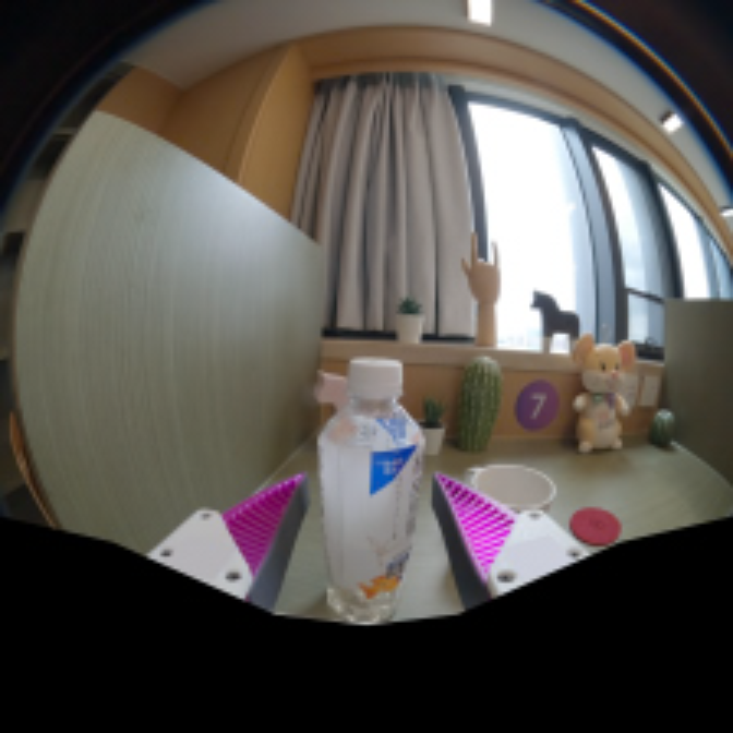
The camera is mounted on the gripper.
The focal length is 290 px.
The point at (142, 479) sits 16.6 centimeters from the camera.
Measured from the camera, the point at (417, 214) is 83.9 centimeters away.
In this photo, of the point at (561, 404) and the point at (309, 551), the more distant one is the point at (561, 404).
